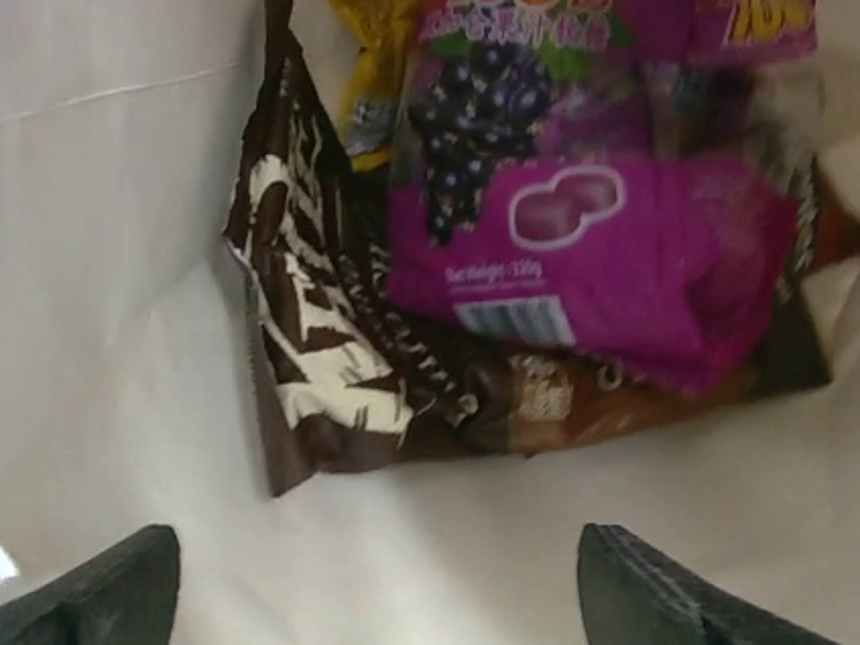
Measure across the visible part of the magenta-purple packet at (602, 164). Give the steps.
Physical size ≈ 14.1 cm
Edges: (395, 157), (795, 172)
Apparent size = √((795 − 395)² + (172 − 157)²) = 400 px
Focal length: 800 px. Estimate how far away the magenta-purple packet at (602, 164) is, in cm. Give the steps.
Depth = focal length × physical size / apparent size = 800 × 14.1 / 400 = 28.2 cm
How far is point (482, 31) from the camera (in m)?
0.268
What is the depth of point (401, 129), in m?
0.298
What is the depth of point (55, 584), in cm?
11.0
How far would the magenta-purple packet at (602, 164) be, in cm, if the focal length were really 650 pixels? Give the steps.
Depth = focal length × physical size / apparent size = 650 × 14.1 / 400 = 22.9 cm
